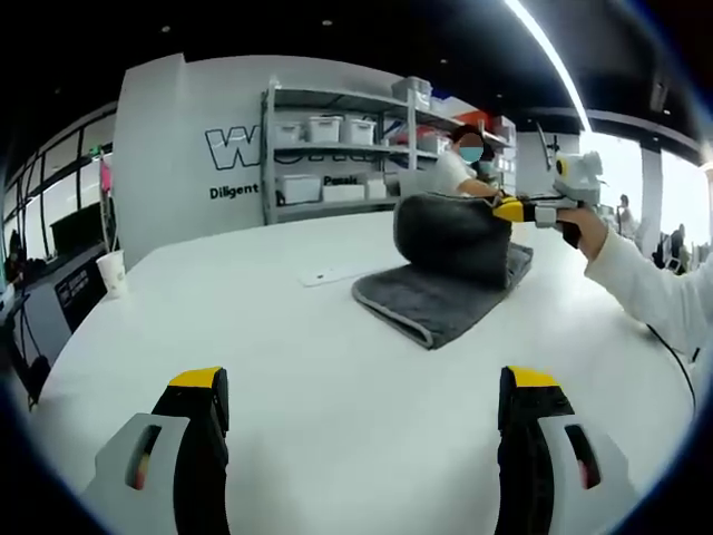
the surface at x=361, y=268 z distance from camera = 41 cm.
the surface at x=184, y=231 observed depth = 190 cm.
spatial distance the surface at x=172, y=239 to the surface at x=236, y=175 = 95 cm.
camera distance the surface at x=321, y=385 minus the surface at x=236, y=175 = -190 cm.
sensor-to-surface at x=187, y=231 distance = 192 cm.
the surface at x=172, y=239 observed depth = 183 cm.
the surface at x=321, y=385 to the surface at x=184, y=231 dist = 252 cm.
